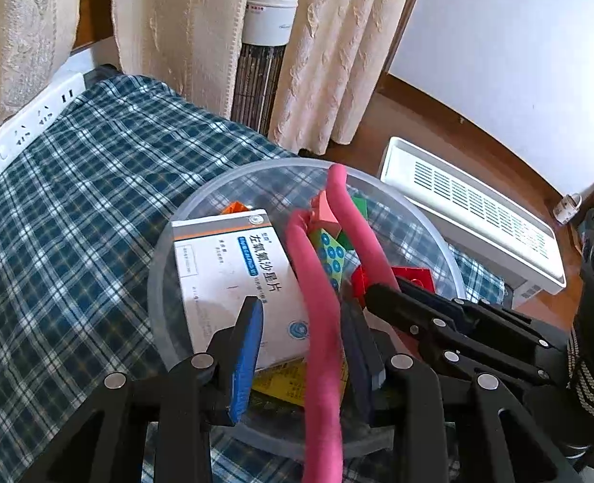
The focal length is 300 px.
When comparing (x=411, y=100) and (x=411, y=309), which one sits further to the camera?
(x=411, y=100)

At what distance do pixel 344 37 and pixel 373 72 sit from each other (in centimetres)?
30.9

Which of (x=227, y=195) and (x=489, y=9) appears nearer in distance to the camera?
(x=227, y=195)

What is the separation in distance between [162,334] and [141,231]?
0.10 metres

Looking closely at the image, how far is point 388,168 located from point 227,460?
53.3cm

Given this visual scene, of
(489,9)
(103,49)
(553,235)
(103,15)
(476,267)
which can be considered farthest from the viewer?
(489,9)

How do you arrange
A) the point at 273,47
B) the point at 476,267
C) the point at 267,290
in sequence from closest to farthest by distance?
1. the point at 267,290
2. the point at 476,267
3. the point at 273,47

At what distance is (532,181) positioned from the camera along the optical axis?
2.02 m

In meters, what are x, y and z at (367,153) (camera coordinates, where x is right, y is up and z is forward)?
(0.407, 0.501, 1.603)

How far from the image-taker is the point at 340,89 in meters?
1.08

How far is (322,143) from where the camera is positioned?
1324 mm

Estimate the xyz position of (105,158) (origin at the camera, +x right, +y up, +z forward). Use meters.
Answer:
(-0.198, 0.083, 0.248)

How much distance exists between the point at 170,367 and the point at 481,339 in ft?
0.58

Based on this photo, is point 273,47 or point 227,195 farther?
point 273,47

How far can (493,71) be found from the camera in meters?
1.64

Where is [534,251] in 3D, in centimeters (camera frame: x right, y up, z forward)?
(54.2, -3.0, 51.3)

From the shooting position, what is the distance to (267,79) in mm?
546

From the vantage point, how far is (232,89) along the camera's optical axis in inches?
18.49

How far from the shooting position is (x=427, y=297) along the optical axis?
6.24 inches

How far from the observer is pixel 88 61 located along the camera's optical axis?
329 mm

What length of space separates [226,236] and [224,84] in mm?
391

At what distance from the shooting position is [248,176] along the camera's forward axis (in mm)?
233

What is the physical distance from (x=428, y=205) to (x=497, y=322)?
41.1 cm
